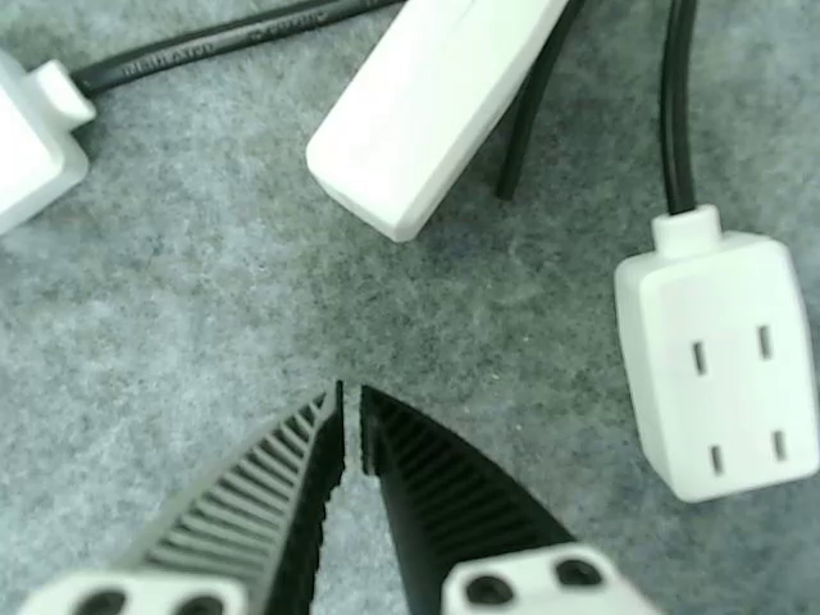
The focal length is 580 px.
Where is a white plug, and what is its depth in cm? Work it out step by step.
Position in the image: (715, 340)
Endpoints: (690, 213), (746, 490)
Apparent span = sqrt((746 - 690)^2 + (490 - 213)^2) = 283 px
Actual span: about 5.5 cm
Distance from the camera = focal length * actual span / apparent span = 580 * 5.5 / 283 = 11.3 cm
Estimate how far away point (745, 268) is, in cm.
10.6
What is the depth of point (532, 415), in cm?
13.1
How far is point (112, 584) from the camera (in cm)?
7.1
